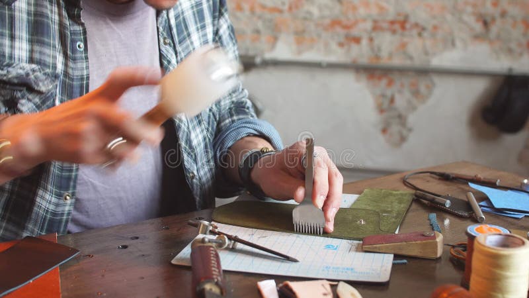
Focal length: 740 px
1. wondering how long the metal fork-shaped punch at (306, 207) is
11.8 centimeters
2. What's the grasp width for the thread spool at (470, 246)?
4.5 centimeters
